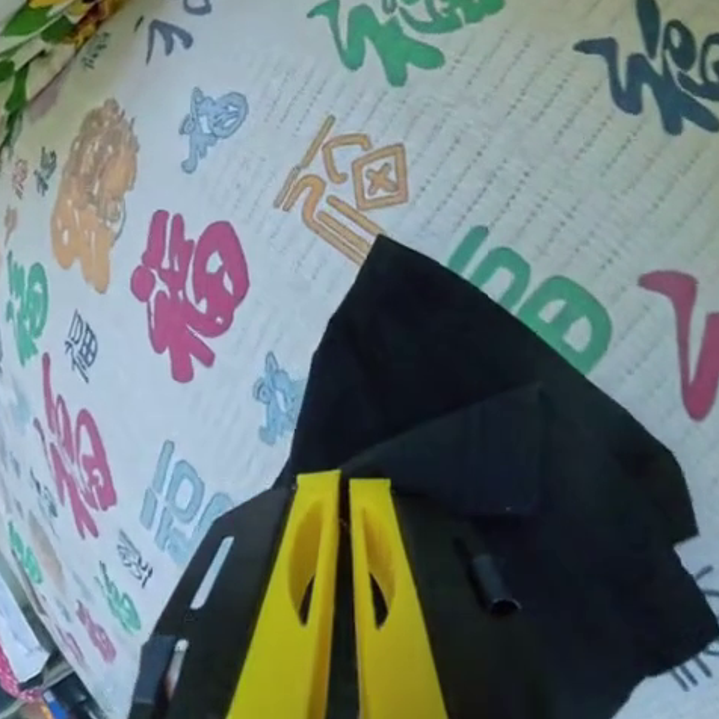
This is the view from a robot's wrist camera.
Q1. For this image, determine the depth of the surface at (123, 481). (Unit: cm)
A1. Looks like 36.2 centimetres.

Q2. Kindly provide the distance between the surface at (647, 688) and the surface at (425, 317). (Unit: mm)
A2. Just about 234 millimetres.

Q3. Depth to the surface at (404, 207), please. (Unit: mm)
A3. Around 213 millimetres.

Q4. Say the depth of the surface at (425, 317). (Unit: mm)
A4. The camera is 209 millimetres from the surface at (425, 317).

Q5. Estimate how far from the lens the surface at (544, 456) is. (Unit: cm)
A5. Roughly 17.8 centimetres.

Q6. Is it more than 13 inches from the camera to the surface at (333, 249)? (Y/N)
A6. N

